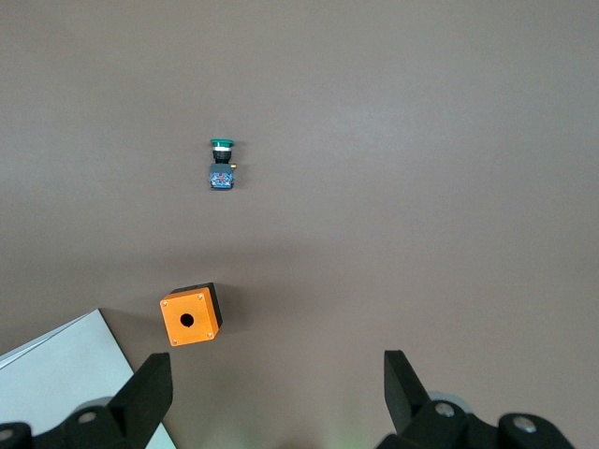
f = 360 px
How far is the spot at (516, 116) from where the picture was taken?
57.9 cm.
camera to the spot at (0, 190) distance pls
61.0 cm.
Less than 30 cm between the lens and the spot at (168, 260)? Answer yes or no.
No.
What depth does the camera see the spot at (433, 216) at?
60.4 cm.
